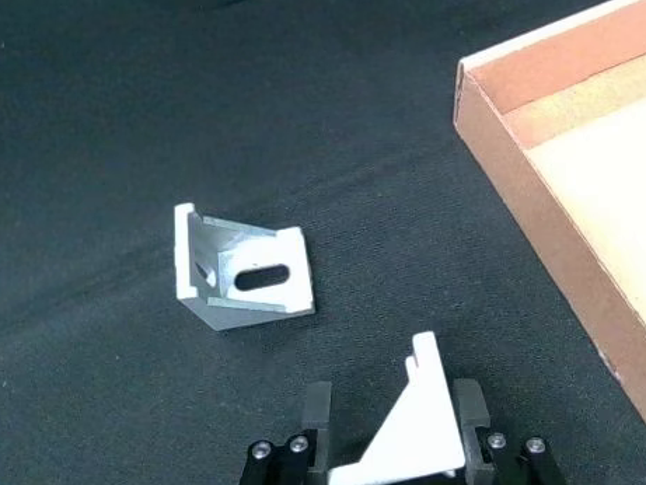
Comparing how far the spot at pixel column 252, row 267 and the spot at pixel column 213, row 297 are from the camera, the farther is the spot at pixel column 252, row 267.
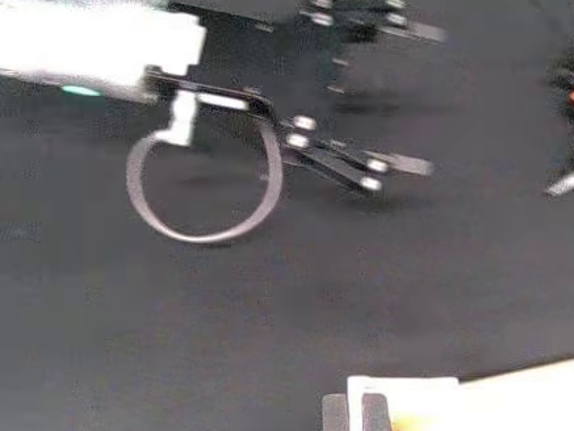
Comparing how far the spot at pixel column 62, row 74 and the spot at pixel column 76, row 310 are from the camera, the farther is the spot at pixel column 76, row 310.
